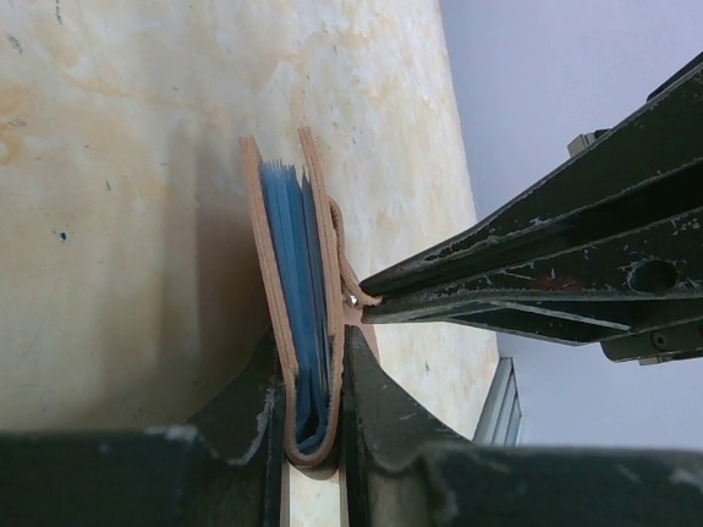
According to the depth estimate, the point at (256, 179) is 116 mm from the camera.
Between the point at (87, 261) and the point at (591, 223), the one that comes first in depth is the point at (87, 261).
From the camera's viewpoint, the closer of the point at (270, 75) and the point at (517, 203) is the point at (517, 203).
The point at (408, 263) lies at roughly 158 mm from the camera.
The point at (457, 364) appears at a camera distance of 389 mm.
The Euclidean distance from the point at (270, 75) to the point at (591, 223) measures 115 mm.
